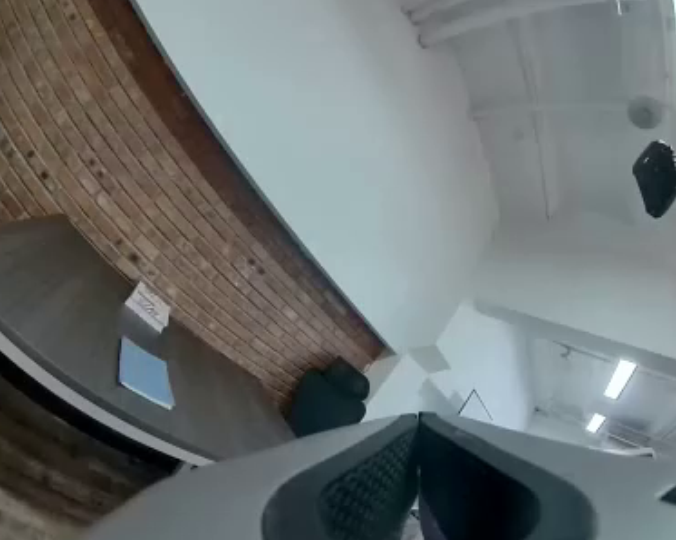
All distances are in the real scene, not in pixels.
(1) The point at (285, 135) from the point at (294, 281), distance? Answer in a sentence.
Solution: Measured point to point, the point at (285, 135) and the point at (294, 281) are 72.9 cm apart.
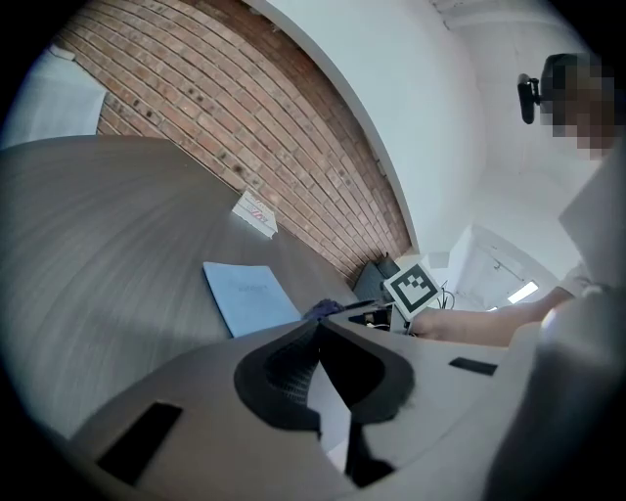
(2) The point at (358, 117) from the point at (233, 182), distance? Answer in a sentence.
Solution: Measured point to point, the point at (358, 117) and the point at (233, 182) are 65.8 cm apart.
